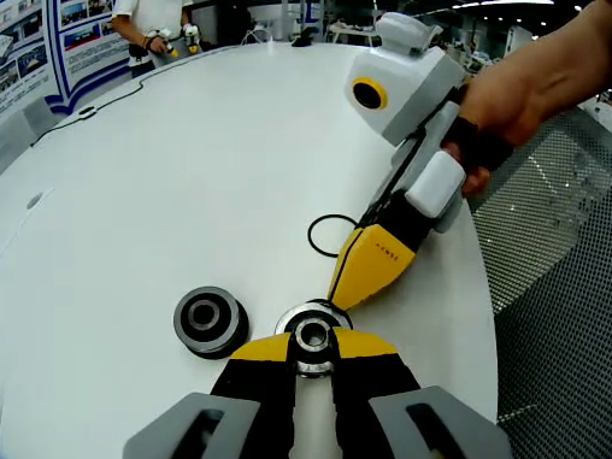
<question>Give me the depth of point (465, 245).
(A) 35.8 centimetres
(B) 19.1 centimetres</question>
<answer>(B) 19.1 centimetres</answer>
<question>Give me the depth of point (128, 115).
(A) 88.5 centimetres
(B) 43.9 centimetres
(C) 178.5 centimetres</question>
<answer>(B) 43.9 centimetres</answer>
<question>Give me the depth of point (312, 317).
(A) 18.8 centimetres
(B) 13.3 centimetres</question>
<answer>(B) 13.3 centimetres</answer>
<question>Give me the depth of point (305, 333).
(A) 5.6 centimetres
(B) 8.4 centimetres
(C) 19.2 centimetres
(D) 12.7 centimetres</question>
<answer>(D) 12.7 centimetres</answer>
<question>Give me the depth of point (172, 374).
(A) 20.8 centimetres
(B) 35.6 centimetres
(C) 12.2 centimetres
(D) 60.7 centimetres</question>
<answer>(C) 12.2 centimetres</answer>
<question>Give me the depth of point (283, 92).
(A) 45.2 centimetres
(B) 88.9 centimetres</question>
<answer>(A) 45.2 centimetres</answer>
